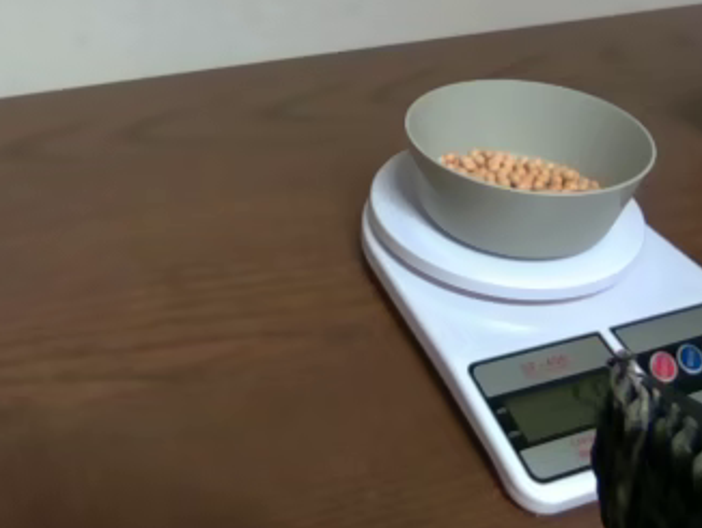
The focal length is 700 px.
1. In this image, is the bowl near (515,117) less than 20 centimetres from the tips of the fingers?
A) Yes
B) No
B
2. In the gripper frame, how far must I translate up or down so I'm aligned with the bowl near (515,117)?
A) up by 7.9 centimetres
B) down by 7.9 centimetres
B
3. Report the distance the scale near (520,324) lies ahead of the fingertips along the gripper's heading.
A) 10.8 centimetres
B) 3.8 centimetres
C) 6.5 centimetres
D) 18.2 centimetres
D
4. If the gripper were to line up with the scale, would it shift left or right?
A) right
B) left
A
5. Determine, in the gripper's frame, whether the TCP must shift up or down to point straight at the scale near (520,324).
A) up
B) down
B
